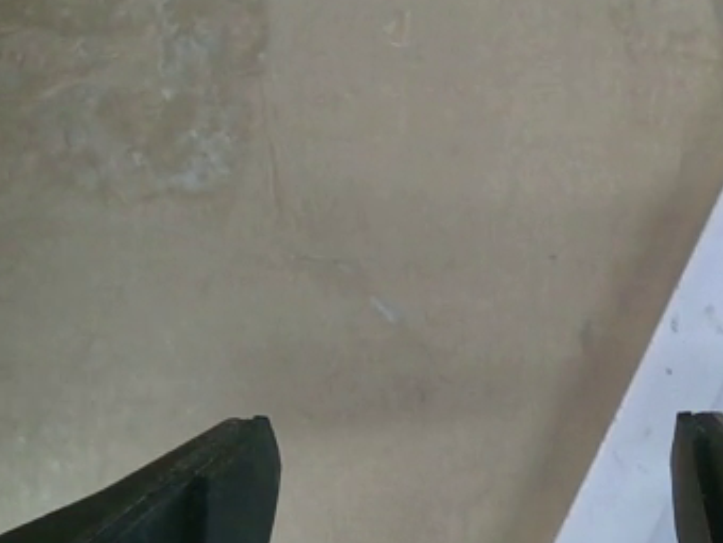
### Find the distance between pixel [373, 101] and the camera. [cm]
23.8 centimetres.

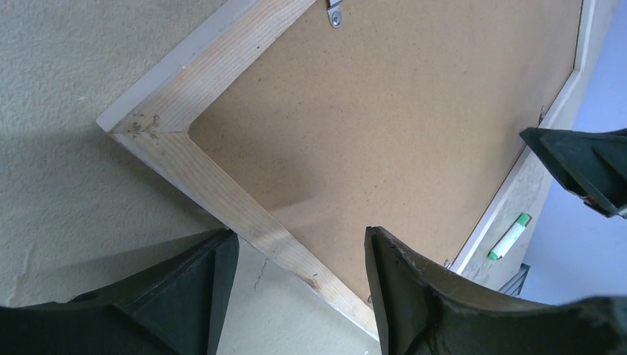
### Find the distance between pixel [364, 82] and the camera. [cm]
17.4 centimetres.

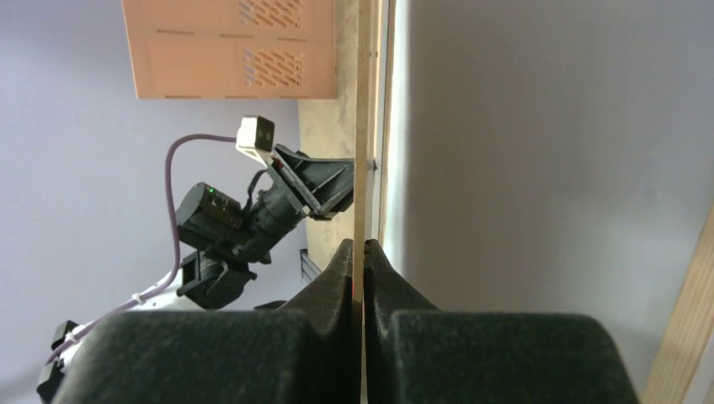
### Find the distance between pixel [13, 135] and the camera. [cm]
66.3 centimetres.

